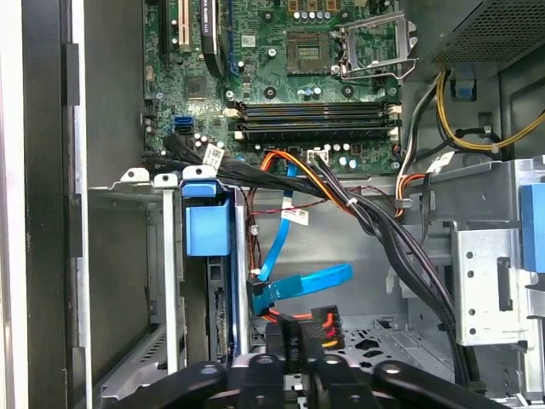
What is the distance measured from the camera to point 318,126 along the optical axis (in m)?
0.310

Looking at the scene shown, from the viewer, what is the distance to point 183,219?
18.3 centimetres

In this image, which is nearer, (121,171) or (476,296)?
(476,296)

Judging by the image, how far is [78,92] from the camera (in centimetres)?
16.9

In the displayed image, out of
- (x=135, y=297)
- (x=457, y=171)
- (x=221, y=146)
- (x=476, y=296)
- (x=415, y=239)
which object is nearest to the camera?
(x=476, y=296)

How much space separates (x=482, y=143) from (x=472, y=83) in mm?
61

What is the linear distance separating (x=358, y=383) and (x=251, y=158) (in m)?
0.246

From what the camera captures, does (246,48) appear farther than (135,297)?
Yes

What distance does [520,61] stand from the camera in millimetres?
305

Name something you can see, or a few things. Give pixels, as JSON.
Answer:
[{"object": "power connector", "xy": [324, 327]}, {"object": "blue data cable", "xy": [306, 282]}]

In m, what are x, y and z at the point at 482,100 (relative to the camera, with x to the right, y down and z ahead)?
(0.214, -0.108, 0.338)

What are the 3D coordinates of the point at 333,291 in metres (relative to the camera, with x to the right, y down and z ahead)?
(0.063, 0.083, 0.336)

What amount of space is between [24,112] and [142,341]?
0.198 m

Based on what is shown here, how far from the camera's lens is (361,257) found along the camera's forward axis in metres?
0.338

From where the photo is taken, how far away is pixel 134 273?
0.287 metres

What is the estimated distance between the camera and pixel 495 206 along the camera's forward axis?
0.195m

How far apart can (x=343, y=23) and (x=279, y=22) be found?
6.2 centimetres

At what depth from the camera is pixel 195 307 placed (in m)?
0.183
